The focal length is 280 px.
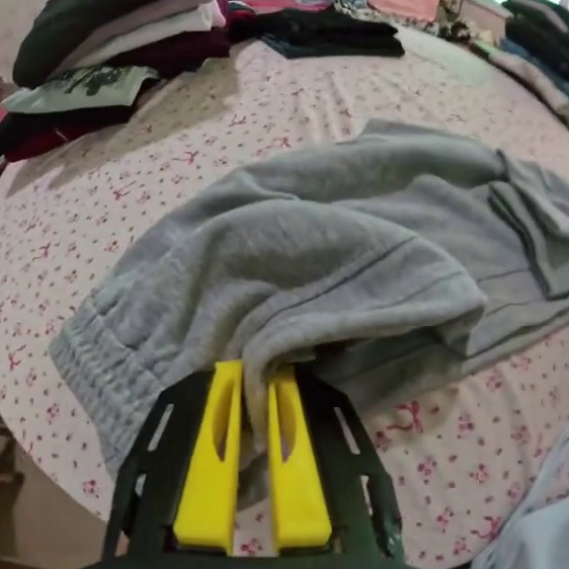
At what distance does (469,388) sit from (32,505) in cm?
182.2

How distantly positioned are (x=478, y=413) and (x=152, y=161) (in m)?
0.515

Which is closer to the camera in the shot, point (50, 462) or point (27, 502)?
point (50, 462)

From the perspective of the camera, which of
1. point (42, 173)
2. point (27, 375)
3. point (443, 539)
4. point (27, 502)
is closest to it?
point (443, 539)

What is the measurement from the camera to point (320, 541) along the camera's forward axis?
47 millimetres

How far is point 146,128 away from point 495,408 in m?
0.636

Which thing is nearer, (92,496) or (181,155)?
(92,496)

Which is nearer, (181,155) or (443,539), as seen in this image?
(443,539)

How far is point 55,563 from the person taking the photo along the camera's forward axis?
24.26 inches

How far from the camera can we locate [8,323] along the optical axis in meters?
0.277

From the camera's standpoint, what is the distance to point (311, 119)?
42.1 cm

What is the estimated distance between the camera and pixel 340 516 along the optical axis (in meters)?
0.053

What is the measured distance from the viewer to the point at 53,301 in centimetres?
28.8

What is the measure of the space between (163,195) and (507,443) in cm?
48.5

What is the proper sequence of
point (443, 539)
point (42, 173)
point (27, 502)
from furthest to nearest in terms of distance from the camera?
point (27, 502)
point (42, 173)
point (443, 539)

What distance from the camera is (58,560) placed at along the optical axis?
629 millimetres

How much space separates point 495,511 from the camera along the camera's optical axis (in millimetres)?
172

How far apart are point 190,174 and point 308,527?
403 mm

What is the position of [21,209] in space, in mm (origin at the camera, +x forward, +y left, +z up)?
(391, 470, 180)

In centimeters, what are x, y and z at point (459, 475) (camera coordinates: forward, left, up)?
(19.2, -16.6, -15.8)

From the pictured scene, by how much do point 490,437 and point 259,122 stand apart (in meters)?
0.502

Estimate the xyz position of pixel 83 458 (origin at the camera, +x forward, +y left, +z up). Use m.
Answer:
(0.200, 0.202, -0.160)

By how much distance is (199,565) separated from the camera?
1.36 inches
